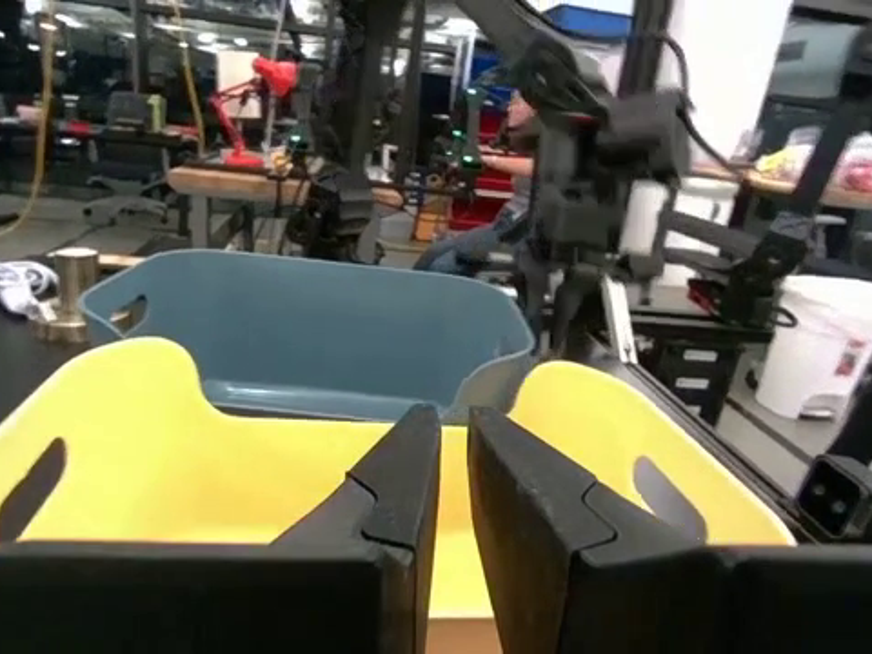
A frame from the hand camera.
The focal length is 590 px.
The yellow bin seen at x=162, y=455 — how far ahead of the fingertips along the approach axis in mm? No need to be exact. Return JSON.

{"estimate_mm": 190}

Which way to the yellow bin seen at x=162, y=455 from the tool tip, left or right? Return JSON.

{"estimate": "left"}

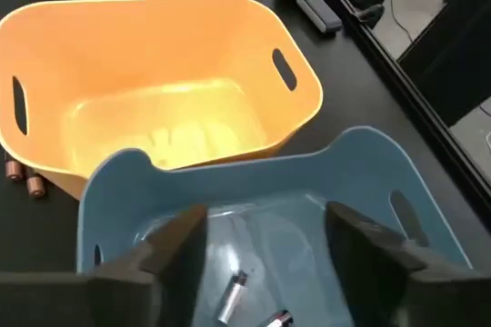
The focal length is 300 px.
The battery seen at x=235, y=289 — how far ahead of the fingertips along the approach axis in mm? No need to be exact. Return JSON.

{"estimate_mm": 136}

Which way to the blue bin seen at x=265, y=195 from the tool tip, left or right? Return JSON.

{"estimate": "right"}

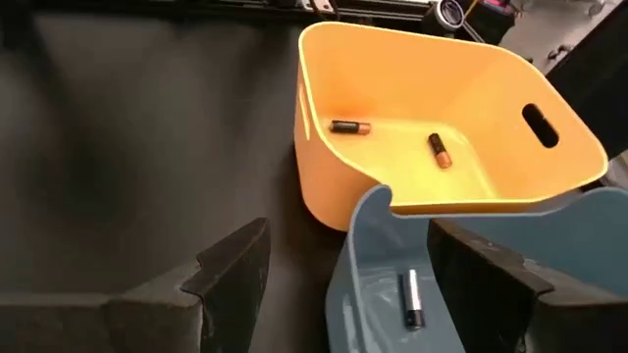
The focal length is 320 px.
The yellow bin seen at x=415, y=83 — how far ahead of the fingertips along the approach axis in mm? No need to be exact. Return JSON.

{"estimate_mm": 309}

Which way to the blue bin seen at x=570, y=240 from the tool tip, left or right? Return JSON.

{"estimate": "right"}

